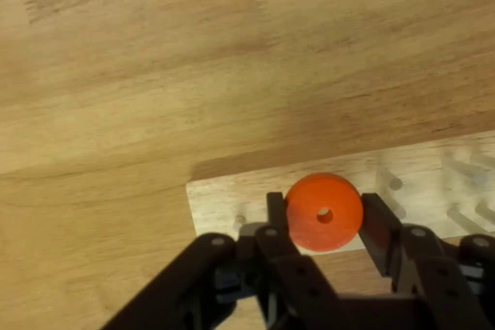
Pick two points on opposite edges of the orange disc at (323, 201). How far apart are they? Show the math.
Physical size ≈ 3.4 cm
Edges: (319, 173), (330, 250)
Apparent size = sqrt((330 - 319)^2 + (250 - 173)^2) = 78 px
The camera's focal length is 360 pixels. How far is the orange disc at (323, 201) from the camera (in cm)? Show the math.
Depth = focal length * physical size / apparent size = 360 * 3.4 / 78 = 15.7 cm
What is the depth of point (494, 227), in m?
0.175
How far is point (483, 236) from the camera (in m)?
0.122
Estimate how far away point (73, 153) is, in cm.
21.6
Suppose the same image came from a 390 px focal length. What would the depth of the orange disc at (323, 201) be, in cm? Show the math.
Depth = focal length * physical size / apparent size = 390 * 3.4 / 78 = 17.0 cm
